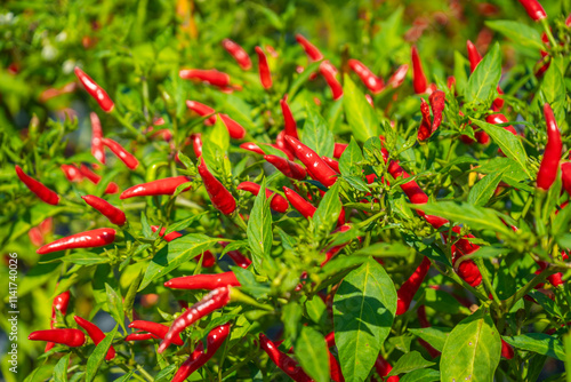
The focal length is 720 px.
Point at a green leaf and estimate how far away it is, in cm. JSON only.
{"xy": [176, 255], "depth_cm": 44.2}
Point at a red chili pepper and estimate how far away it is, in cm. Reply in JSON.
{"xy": [549, 152], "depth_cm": 38.2}
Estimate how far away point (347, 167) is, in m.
0.45
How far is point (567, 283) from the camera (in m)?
0.43
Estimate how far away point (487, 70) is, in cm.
48.8
